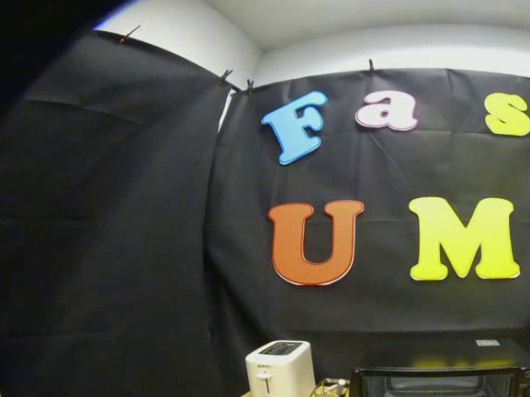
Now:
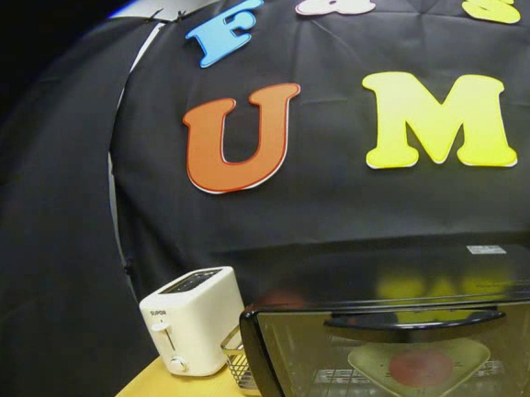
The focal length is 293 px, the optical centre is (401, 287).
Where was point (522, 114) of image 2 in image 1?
[526, 230]
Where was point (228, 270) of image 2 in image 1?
[307, 344]
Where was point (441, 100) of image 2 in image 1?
[465, 223]
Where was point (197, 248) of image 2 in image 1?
[276, 324]
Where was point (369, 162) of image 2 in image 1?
[413, 275]
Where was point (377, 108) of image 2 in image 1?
[419, 230]
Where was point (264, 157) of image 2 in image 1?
[335, 262]
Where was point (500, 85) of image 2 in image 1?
[510, 206]
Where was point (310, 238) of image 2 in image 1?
[367, 326]
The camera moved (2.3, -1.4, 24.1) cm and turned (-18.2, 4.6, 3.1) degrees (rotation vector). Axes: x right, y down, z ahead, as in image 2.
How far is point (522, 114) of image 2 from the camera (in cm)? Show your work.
In image 1: (526, 230)
Lens distortion: too large to triangulate
Depth by eye ≈ 52.2 cm
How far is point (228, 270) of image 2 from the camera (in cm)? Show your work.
In image 1: (307, 344)
Lens distortion: too large to triangulate
Depth by eye ≈ 48.1 cm
